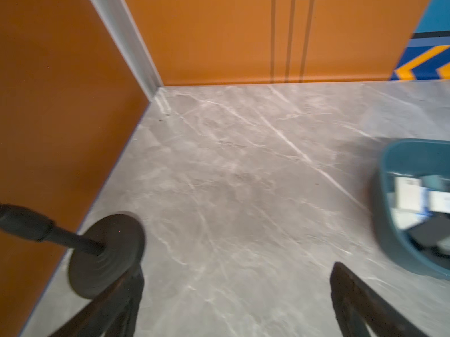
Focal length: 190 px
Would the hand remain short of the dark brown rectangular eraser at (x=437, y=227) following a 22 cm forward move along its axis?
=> No.
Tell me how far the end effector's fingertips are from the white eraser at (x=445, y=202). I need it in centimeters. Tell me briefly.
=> roughly 30.5 cm
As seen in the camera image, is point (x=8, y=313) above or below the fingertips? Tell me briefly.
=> In the camera image, point (x=8, y=313) is below the fingertips.
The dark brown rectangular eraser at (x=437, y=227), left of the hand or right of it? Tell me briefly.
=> Right!
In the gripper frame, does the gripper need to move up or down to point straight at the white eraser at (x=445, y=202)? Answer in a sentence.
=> In the end effector's frame, the vertical direction toward the white eraser at (x=445, y=202) is down.
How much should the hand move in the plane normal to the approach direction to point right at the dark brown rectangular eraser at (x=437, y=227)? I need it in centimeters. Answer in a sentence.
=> The gripper should go 25.2 cm right and 8.8 cm down.
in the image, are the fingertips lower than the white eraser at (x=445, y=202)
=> Yes.
